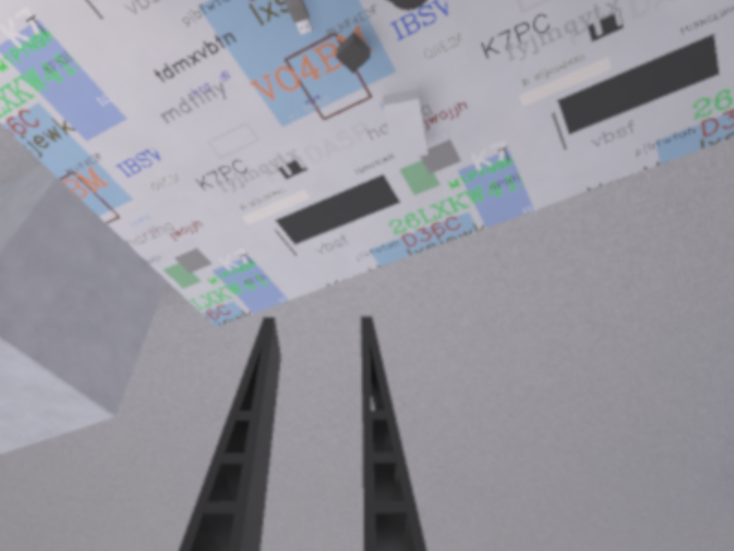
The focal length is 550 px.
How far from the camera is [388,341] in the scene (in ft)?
7.05

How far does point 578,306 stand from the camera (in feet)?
6.58

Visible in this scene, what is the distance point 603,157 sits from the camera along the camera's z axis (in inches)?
24.10

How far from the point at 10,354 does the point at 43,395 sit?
0.489 ft

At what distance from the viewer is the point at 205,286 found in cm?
76.0

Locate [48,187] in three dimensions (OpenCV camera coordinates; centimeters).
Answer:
(-79.1, -22.4, 134.0)

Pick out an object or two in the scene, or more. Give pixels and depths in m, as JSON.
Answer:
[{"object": "block", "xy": [353, 52], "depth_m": 0.499}, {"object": "USB stick", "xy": [295, 4], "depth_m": 0.482}]

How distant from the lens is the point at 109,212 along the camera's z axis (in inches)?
26.24

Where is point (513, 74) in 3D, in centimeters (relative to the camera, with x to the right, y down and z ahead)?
(14.7, -20.3, 54.1)

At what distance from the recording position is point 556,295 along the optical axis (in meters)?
1.96

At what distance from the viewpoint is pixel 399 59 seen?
52.9 cm

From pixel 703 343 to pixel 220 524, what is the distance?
95.42 inches

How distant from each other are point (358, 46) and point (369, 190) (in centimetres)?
18.6

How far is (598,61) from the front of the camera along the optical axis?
532 mm
